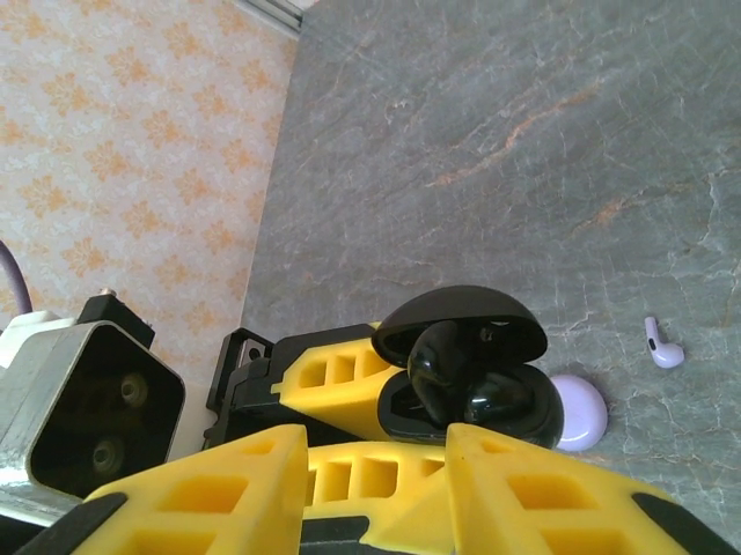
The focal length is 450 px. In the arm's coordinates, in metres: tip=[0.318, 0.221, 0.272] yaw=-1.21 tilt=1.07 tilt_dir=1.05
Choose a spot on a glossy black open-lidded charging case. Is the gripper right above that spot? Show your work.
Glossy black open-lidded charging case: at (491, 405)
Where the gripper would land: (715, 421)
Gap right in the image ≈ 0.008 m, after correcting for the viewing angle (in raw pixels, the point is left of the landing spot)
Gap up in the image ≈ 0.008 m
Image right, in the arm's axes = (cos(yaw), sin(yaw)) = (cos(-1.21), sin(-1.21)) = (0.353, -0.936)
Image up, in the arm's axes = (-sin(yaw), cos(yaw)) = (0.936, 0.353)
Move = gap right · image right + gap up · image up = 0.008 · (0.353, -0.936) + 0.008 · (0.936, 0.353) = (0.010, -0.005) m
New position = tip + move = (0.318, 0.221) + (0.010, -0.005) = (0.328, 0.216) m
Distance to move = √(0.010² + (-0.005)²) = 0.011 m
Lined up (within 0.02 m)? 0.011 < 0.02, so yes
